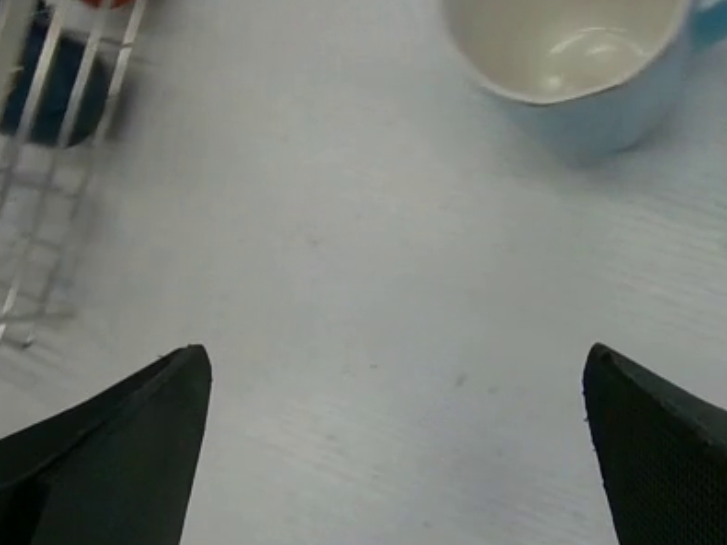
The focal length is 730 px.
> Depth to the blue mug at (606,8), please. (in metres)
0.290
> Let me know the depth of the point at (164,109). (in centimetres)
41.4
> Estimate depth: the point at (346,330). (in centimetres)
35.8
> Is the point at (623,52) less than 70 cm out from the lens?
Yep.
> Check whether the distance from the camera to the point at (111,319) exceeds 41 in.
Nope.
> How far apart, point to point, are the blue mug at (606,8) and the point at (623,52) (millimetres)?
29
